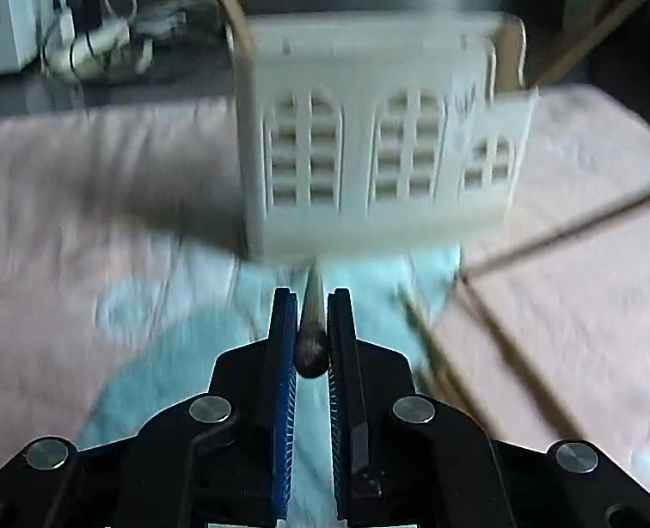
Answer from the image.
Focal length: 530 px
Taking pixel (235, 500) as the reference, how far behind it is pixel (93, 48) in depth? Roughly is fine. -> 63 cm
Taking pixel (263, 171) as the reference, how far behind it is pixel (493, 248) in depth? Roughly is fine. -> 6 cm
Taking pixel (319, 121) as the reference, how far behind it is pixel (475, 268) in depth? Roughly is fine. -> 6 cm
Measure how far pixel (235, 500) and pixel (493, 248) are from each other. Roughly is fine. -> 32 cm
How distant is pixel (319, 121) from pixel (391, 333)? Roughly is fine. -> 13 cm
